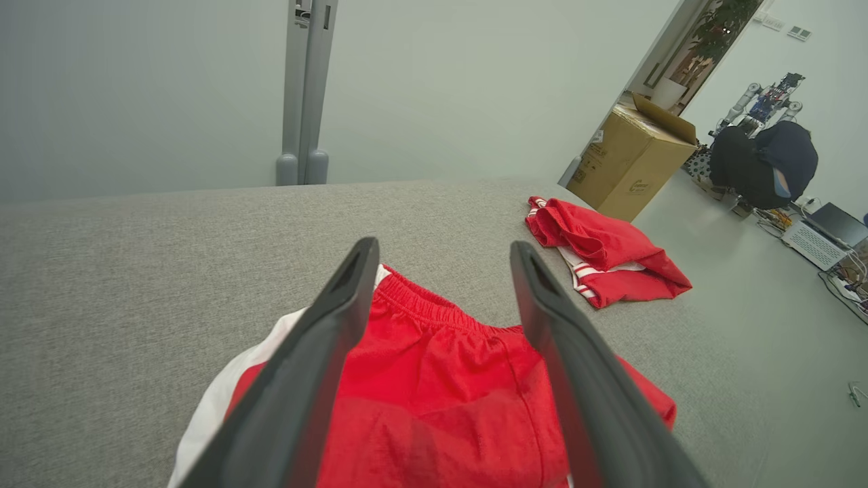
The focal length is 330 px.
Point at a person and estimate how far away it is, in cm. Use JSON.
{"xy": [763, 167], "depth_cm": 173.6}
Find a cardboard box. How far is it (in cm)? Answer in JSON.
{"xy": [630, 167], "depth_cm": 97.9}
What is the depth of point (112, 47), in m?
0.37
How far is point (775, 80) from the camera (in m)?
2.13
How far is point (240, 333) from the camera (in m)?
0.20
